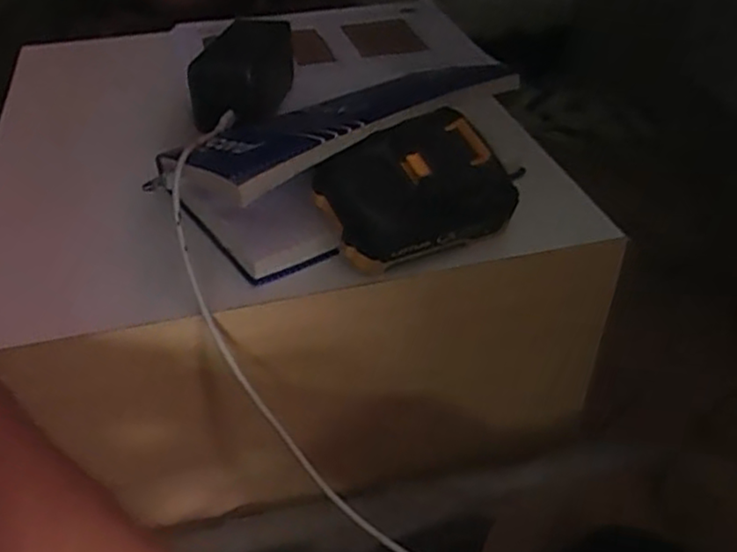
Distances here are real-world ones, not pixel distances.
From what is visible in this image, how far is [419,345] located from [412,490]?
0.115 m

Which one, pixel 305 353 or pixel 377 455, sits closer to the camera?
pixel 305 353

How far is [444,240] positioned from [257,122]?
0.564 ft

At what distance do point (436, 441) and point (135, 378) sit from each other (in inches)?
8.50

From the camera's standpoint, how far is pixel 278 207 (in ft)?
1.399

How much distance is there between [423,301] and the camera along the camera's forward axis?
1.385 feet

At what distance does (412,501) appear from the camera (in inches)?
18.99

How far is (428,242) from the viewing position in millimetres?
405

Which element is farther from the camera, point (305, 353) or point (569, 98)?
point (569, 98)

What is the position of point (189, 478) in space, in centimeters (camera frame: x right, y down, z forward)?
(-11.7, 13.3, 45.9)

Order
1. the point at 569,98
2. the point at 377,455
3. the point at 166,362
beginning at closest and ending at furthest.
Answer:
the point at 166,362, the point at 377,455, the point at 569,98

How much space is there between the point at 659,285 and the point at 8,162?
659 mm

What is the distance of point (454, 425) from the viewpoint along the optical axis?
0.503m

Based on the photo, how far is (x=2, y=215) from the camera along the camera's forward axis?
2.383 feet

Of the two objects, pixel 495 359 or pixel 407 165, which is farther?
pixel 495 359

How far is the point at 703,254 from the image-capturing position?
26.20 inches

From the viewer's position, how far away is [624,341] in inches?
28.58

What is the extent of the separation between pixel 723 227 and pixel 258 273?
18.20 inches

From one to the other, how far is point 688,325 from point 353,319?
1.397 ft

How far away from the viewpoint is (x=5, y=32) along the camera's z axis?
1.069 m

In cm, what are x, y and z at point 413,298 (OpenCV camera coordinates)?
(2.7, 1.3, 41.8)

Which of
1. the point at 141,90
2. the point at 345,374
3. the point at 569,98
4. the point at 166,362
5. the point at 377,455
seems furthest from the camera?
the point at 569,98

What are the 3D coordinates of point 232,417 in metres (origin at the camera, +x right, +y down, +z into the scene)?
(-0.085, 0.089, 0.438)
